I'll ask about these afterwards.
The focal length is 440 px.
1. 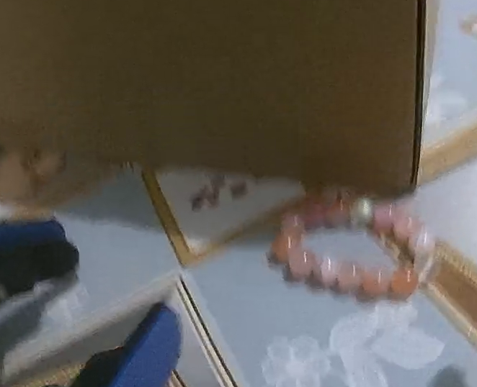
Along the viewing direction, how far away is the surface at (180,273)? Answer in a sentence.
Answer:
The distance between the lens and the surface at (180,273) is 0.178 metres.
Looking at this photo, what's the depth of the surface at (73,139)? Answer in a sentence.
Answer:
Seen from the camera, the surface at (73,139) lies at a depth of 0.234 metres.
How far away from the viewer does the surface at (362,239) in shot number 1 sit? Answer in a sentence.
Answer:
The surface at (362,239) in shot number 1 has a depth from the camera of 0.164 metres.
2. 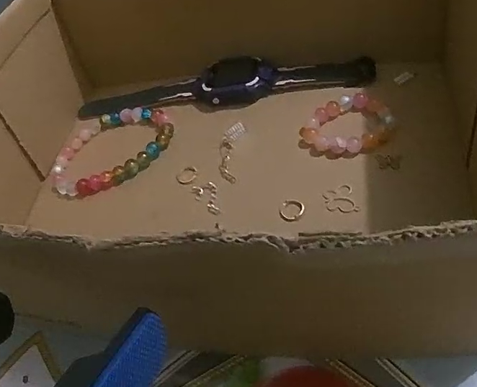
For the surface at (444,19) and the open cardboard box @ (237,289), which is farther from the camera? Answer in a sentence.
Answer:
Of the two, the surface at (444,19) and the open cardboard box @ (237,289), the farther is the surface at (444,19).
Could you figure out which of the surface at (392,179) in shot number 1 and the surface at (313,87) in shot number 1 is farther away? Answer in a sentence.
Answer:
For the surface at (392,179) in shot number 1 versus the surface at (313,87) in shot number 1, the deeper object is the surface at (392,179) in shot number 1.
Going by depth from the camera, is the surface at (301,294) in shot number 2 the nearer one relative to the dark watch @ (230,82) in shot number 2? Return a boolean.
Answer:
True
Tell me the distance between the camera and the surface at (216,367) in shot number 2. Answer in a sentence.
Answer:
The surface at (216,367) in shot number 2 is at a depth of 0.199 metres.
